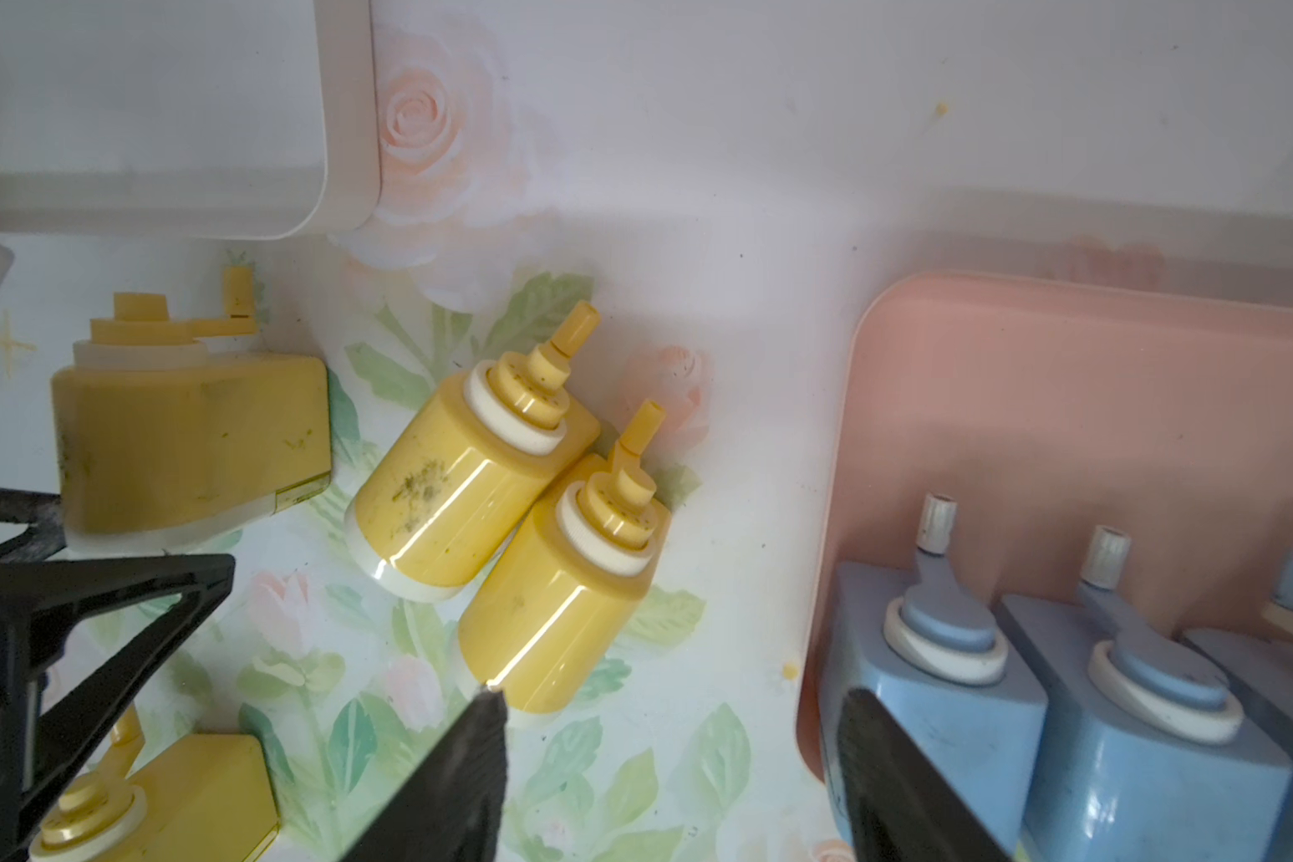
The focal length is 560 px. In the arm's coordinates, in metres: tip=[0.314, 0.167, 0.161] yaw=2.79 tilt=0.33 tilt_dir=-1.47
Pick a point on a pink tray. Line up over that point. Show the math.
Pink tray: pixel (1241, 431)
Spot straight below the gripper: (726, 457)
Offset right in the picture ≈ 0.192 m
Offset up in the picture ≈ 0.018 m
Picture right, in the arm's axes = (cos(yaw), sin(yaw)) = (cos(2.79), sin(2.79)) = (-0.939, 0.344)
Picture up, in the arm's axes = (-sin(yaw), cos(yaw)) = (-0.344, -0.939)
Move = offset right · picture right + offset up · picture up = 0.192 · (-0.939, 0.344) + 0.018 · (-0.344, -0.939) = (-0.186, 0.049) m
Target = tip + move = (0.314, 0.167) + (-0.186, 0.049) = (0.128, 0.216) m
Length of the move = √((-0.186)² + 0.049²) = 0.192 m
Lined up already (within 0.02 m)? 0.192 ≥ 0.02, so no
